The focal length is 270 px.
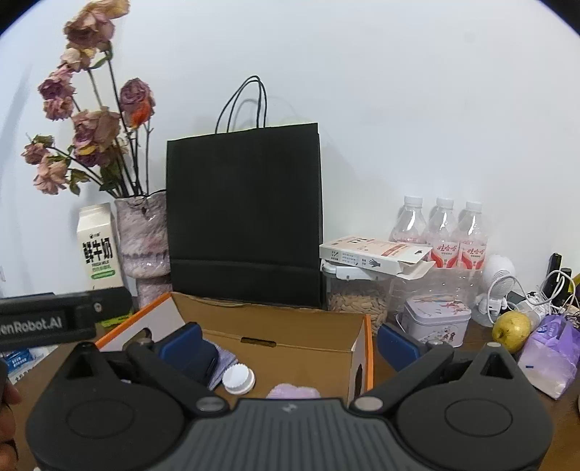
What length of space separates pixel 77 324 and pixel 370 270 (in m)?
0.348

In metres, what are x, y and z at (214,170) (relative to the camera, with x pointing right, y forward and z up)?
(-0.114, 0.374, 0.135)

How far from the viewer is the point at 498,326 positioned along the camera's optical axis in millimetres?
329

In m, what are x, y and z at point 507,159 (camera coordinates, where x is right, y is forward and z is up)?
(0.424, 0.371, 0.200)

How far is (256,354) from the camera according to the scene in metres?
0.386

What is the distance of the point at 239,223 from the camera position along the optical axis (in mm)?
387

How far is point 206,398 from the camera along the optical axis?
0.058 metres

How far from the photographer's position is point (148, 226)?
410mm

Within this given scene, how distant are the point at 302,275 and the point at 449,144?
0.356 meters

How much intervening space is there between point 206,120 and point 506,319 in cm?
63.8

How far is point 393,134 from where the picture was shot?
0.408m

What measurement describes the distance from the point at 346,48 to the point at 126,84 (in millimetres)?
373

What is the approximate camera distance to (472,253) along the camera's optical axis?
396 mm

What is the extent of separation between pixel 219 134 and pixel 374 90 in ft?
0.909

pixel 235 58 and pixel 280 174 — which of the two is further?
pixel 235 58

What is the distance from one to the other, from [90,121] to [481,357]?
467 millimetres

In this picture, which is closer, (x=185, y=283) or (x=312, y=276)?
(x=312, y=276)

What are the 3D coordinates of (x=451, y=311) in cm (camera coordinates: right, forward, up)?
(24.8, 35.9, -7.7)

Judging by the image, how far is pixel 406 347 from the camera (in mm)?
97

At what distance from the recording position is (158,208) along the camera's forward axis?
41.5 centimetres
